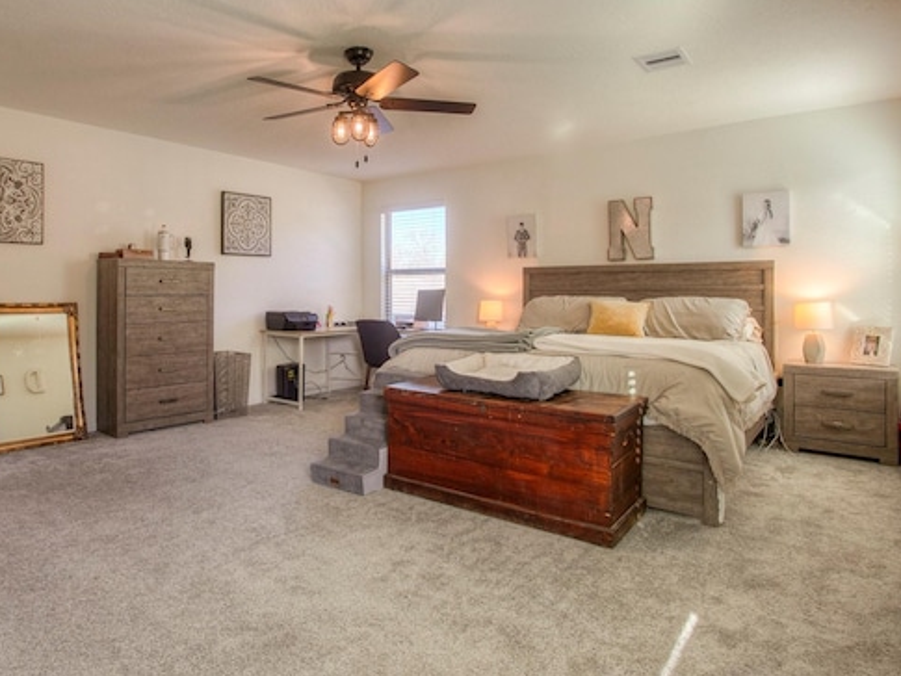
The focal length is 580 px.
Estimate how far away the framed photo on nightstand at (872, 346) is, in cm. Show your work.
Edge pixels: (848, 345), (892, 345)
True size ≈ 30.3 cm
Size in the image = 892 - 848 = 44 px
Distance from the camera = focal length · true size / size in the image = 580 · 30.3 / 44 = 399.4 cm
